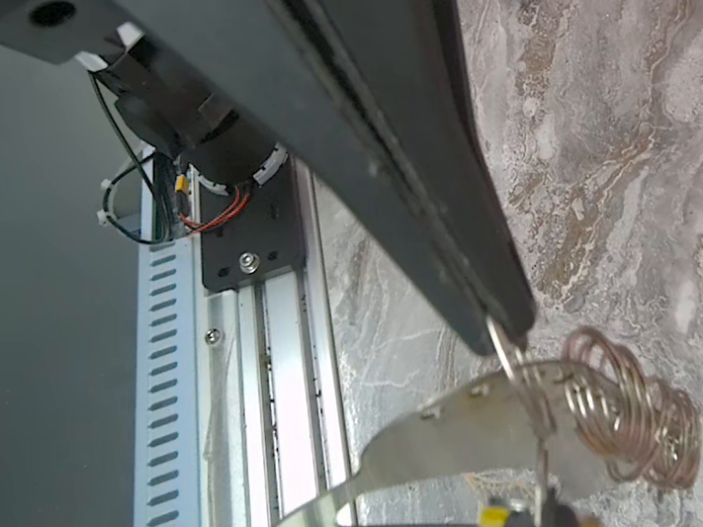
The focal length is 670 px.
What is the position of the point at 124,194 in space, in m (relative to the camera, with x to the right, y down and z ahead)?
(-0.165, -0.055, 0.580)

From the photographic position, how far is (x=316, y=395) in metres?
0.464

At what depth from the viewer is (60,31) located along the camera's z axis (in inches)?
5.04

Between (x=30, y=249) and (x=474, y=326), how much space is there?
1.803 feet

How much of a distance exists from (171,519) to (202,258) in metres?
0.157

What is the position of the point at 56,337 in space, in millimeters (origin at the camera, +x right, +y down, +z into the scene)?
(-191, 42, 545)

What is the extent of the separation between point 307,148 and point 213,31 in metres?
0.018

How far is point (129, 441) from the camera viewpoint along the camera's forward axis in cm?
49.5

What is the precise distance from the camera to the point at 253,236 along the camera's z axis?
0.516 meters

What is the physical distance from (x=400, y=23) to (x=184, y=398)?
434 millimetres

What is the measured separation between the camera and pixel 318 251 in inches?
19.78

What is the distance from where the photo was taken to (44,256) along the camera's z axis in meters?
0.579

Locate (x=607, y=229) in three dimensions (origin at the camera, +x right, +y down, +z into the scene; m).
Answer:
(0.175, -0.020, 0.431)

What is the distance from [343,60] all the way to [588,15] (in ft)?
1.600

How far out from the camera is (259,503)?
17.63 inches

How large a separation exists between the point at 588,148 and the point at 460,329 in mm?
404

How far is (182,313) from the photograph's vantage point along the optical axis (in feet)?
1.701

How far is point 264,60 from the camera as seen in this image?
0.288ft
